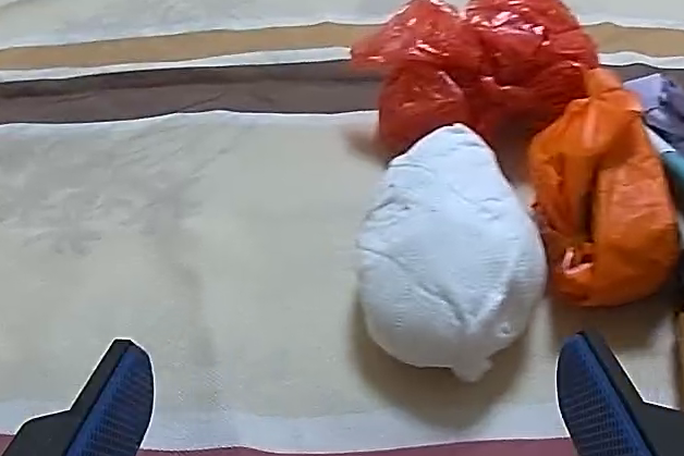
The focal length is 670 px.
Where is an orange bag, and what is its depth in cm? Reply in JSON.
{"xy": [607, 216], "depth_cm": 15.7}
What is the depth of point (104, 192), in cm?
20.2
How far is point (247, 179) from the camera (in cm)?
20.6
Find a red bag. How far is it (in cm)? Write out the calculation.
Location: (510, 58)
Opposite edges: (385, 78), (595, 45)
Apparent size = √((595 − 385)² + (78 − 45)²) = 213 px
Actual size ≈ 6.8 cm
Depth = focal length × actual size ÷ apparent size = 670 × 6.8 ÷ 213 = 21.4 cm
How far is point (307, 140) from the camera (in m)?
0.218
